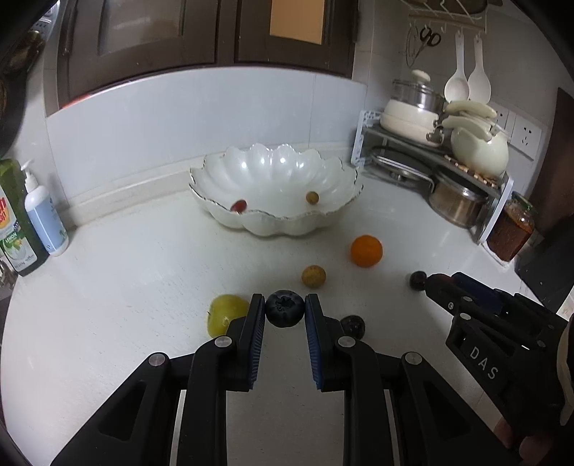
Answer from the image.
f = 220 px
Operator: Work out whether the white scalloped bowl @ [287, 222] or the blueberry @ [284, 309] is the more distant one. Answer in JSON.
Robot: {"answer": "white scalloped bowl"}
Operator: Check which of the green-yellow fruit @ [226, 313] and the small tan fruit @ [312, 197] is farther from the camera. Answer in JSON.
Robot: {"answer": "small tan fruit"}
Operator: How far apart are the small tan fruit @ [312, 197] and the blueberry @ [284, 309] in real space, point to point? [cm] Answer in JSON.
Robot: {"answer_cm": 29.9}
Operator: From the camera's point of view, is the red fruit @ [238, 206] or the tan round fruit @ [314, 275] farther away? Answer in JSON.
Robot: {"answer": "red fruit"}
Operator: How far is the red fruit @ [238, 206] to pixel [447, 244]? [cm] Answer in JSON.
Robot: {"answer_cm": 39.3}
